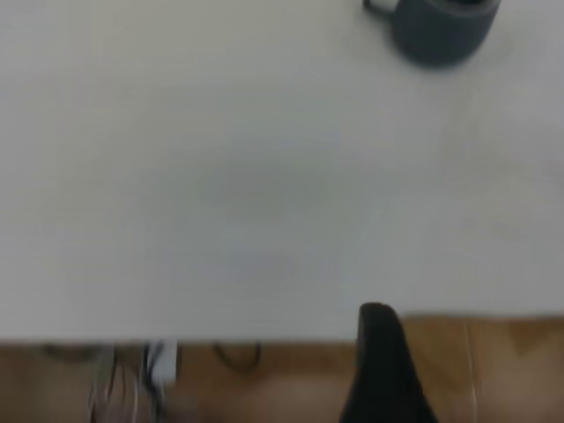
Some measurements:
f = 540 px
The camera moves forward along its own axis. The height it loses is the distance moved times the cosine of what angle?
21°

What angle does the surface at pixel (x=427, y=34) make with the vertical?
0°

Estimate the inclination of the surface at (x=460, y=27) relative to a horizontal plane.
88°

